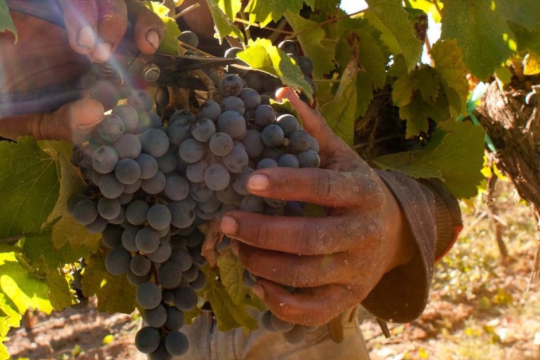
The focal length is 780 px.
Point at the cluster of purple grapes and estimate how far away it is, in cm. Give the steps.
Position in the image: (180, 195)
Edge pixels: (136, 345), (252, 71)
Apparent size = sqrt((252 - 136)^2 + (345 - 71)^2) = 298 px
Real size: about 17.4 cm
Depth = focal length * real size / apparent size = 780 * 17.4 / 298 = 45.5 cm
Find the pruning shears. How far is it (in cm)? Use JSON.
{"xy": [70, 91], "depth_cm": 46.3}
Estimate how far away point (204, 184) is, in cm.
45.3
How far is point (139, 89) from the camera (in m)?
0.465
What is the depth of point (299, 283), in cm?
45.5
